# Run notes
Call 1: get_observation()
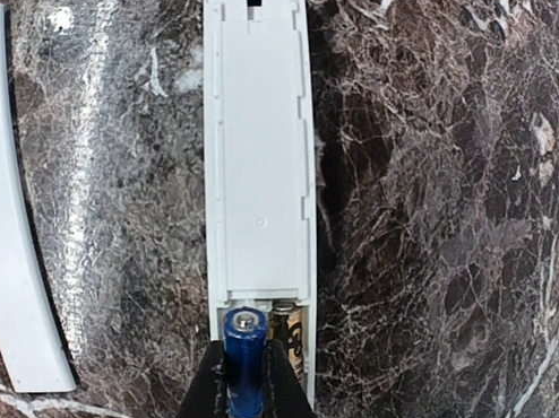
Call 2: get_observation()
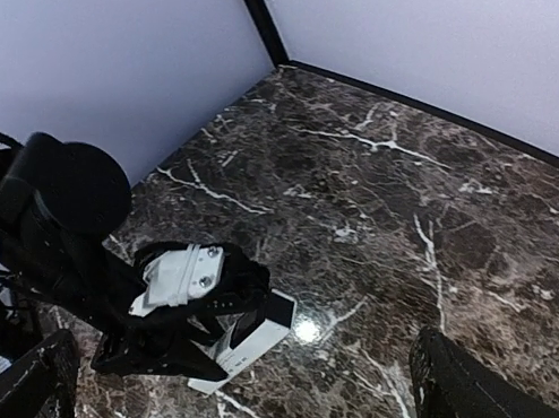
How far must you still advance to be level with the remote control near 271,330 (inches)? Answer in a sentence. Along the gripper's pointing direction, the remote control near 271,330 lies ahead of the fingertips by 3.9 inches.
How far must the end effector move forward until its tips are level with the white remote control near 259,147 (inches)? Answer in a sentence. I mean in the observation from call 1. Counting only the direction the gripper points, the white remote control near 259,147 is ahead of the jaw tips by 1.2 inches.
